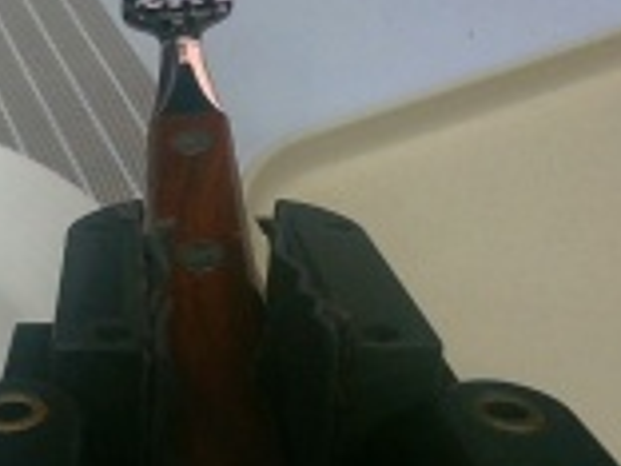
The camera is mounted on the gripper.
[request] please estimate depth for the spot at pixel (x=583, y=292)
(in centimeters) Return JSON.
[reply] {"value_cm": 24.2}
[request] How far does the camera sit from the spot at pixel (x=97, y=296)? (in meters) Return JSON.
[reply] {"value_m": 0.084}
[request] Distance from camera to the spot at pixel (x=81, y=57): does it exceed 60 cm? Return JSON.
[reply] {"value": false}
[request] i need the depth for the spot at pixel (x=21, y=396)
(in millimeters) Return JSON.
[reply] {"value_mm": 72}
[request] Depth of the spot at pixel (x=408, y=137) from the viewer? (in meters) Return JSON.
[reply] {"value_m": 0.269}
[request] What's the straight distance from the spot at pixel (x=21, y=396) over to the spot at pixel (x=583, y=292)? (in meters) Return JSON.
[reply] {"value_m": 0.194}
